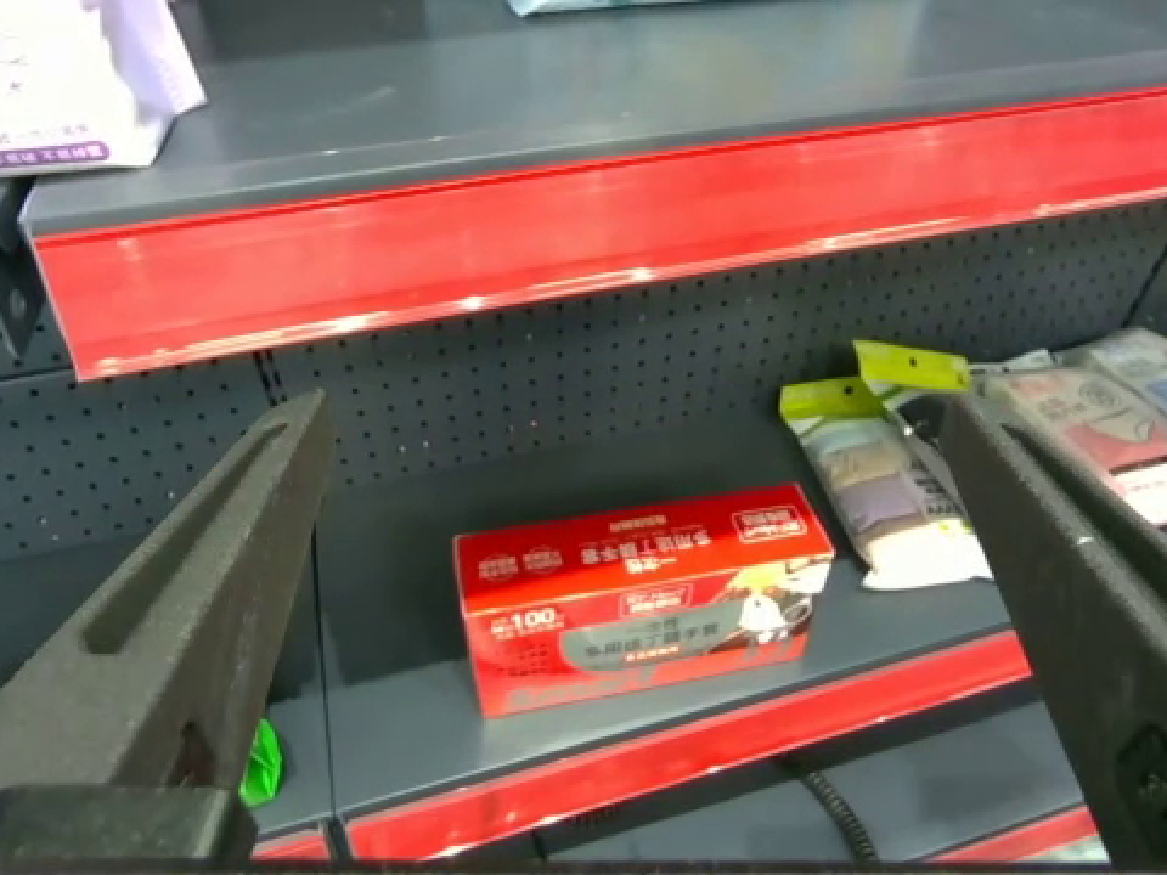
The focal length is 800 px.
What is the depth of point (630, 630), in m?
0.51
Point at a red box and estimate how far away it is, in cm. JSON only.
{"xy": [645, 596], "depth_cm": 49.3}
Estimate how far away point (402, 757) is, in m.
0.54
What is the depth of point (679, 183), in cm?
25.3
